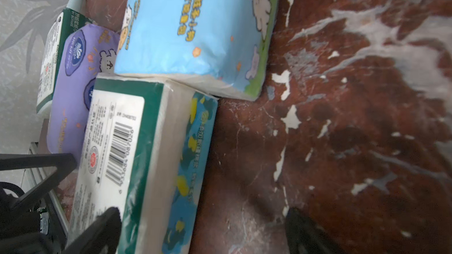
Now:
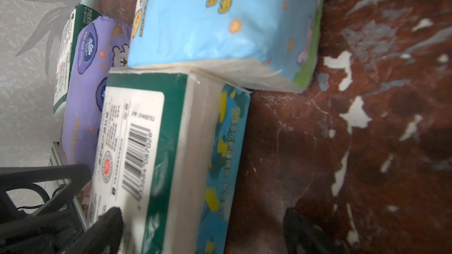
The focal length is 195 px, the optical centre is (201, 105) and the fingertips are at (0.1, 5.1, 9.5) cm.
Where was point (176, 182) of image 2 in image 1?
[152, 170]
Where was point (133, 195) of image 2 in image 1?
[115, 182]
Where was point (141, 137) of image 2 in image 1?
[124, 133]
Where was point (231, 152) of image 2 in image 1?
[200, 148]
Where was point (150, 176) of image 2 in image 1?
[130, 165]
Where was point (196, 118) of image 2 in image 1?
[170, 119]
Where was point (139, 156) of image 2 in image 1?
[122, 148]
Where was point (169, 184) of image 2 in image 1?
[146, 172]
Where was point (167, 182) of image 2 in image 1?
[144, 170]
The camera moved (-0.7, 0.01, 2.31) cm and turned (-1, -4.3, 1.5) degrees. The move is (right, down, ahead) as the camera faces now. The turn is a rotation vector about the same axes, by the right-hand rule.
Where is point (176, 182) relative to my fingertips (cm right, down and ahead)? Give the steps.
Match in image 1: (152, 170)
Lens distortion: small
Without the rotation = (152, 170) rotated by (1, 4.3, -1.5) degrees = (169, 166)
Parallax in y = 166 - 182 = -16 px
Pixels from centre = 166 - 105 = 61 px
Depth = (focal length * move down - pixels from centre * move ahead) / parallax = (195 * 0.01 - 61 * 2.31) / (-16) = (1.95 - 140.91) / (-16) = -138.96 / (-16) = 8.7 cm
Right of the camera: about -1.1 cm
Down from the camera: about 3.2 cm
Offset = (right, down, depth) - fingertips = (-1.1, 3.2, 8.7) - (0.1, 5.1, 9.5) = (-1.2, -1.9, -0.8) cm
Between the fingers? no
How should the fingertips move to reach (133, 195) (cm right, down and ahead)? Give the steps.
Match in image 1: (115, 182)
Lens distortion: small
Without the rotation = (115, 182) rotated by (1, 4.3, -1.5) degrees = (134, 178)
Parallax in y = 178 - 195 = -17 px
Pixels from centre = 178 - 105 = 73 px
Depth = (focal length * move down - pixels from centre * move ahead) / parallax = (195 * 0.01 - 73 * 2.31) / (-17) = (1.95 - 168.63) / (-17) = -166.68 / (-17) = 9.8 cm
Right of the camera: about -3.4 cm
Down from the camera: about 4.3 cm
Offset = (right, down, depth) - fingertips = (-3.4, 4.3, 9.8) - (0.1, 5.1, 9.5) = (-3.5, -0.8, 0.3) cm
Between the fingers? maybe
